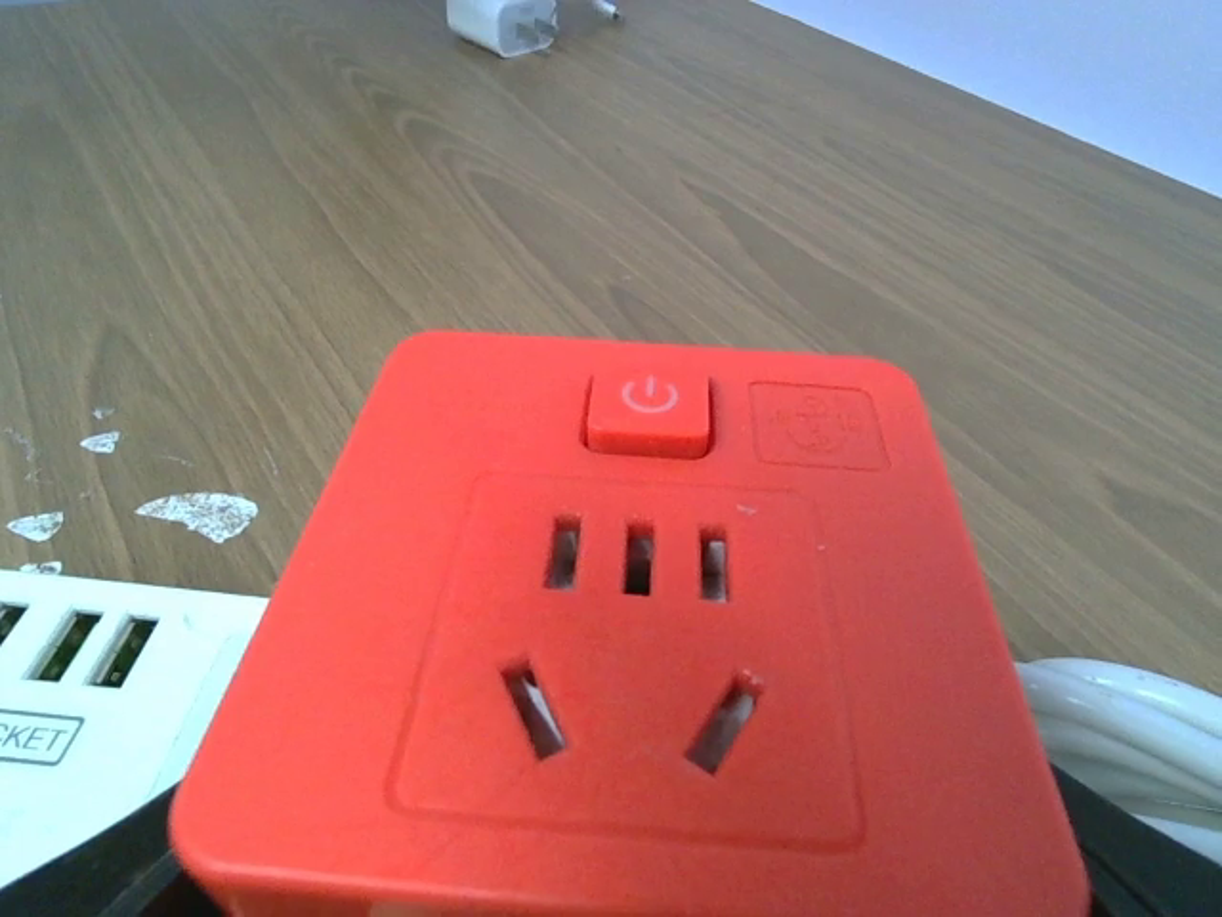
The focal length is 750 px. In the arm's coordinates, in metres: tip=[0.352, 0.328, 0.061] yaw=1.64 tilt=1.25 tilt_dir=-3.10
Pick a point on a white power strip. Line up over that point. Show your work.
White power strip: at (117, 669)
Spot straight below the gripper: (617, 718)
Offset right in the picture ≈ -0.078 m
Offset up in the picture ≈ 0.015 m
Picture right, in the arm's axes = (cos(yaw), sin(yaw)) = (cos(1.64), sin(1.64)) = (-0.069, 0.998)
Picture up, in the arm's axes = (-sin(yaw), cos(yaw)) = (-0.998, -0.069)
Move = offset right * picture right + offset up * picture up = -0.078 * (-0.069, 0.998) + 0.015 * (-0.998, -0.069) = (-0.010, -0.079) m
Goal = tip + move = (0.352, 0.328) + (-0.010, -0.079) = (0.342, 0.249) m
Length of the move = sqrt((-0.010)^2 + (-0.079)^2) = 0.080 m
Already lined up (within 0.02 m)? 0.080 >= 0.02, so no
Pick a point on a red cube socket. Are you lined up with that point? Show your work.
Red cube socket: at (631, 635)
Spot straight below the gripper: (617, 718)
Offset right in the picture ≈ -0.002 m
Offset up in the picture ≈ -0.014 m (measured parallel to the ground, though from here the point appears above the landing spot)
Picture right, in the arm's axes = (cos(yaw), sin(yaw)) = (cos(1.64), sin(1.64)) = (-0.069, 0.998)
Picture up, in the arm's axes = (-sin(yaw), cos(yaw)) = (-0.998, -0.069)
Move = offset right * picture right + offset up * picture up = -0.002 * (-0.069, 0.998) + (-0.014) * (-0.998, -0.069) = (0.014, -0.001) m
Goal = tip + move = (0.352, 0.328) + (0.014, -0.001) = (0.366, 0.327) m
Length of the move = sqrt(0.014^2 + (-0.001)^2) = 0.014 m
Lined up (within 0.02 m)? 0.014 < 0.02, so yes
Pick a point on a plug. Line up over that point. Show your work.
Plug: at (527, 29)
Spot straight below the gripper: (617, 718)
Offset right in the picture ≈ -0.044 m
Offset up in the picture ≈ 0.402 m
Picture right, in the arm's axes = (cos(yaw), sin(yaw)) = (cos(1.64), sin(1.64)) = (-0.069, 0.998)
Picture up, in the arm's axes = (-sin(yaw), cos(yaw)) = (-0.998, -0.069)
Move = offset right * picture right + offset up * picture up = -0.044 * (-0.069, 0.998) + 0.402 * (-0.998, -0.069) = (-0.398, -0.072) m
Goal = tip + move = (0.352, 0.328) + (-0.398, -0.072) = (-0.046, 0.256) m
Length of the move = sqrt((-0.398)^2 + (-0.072)^2) = 0.404 m
Already lined up (within 0.02 m)? 0.404 >= 0.02, so no
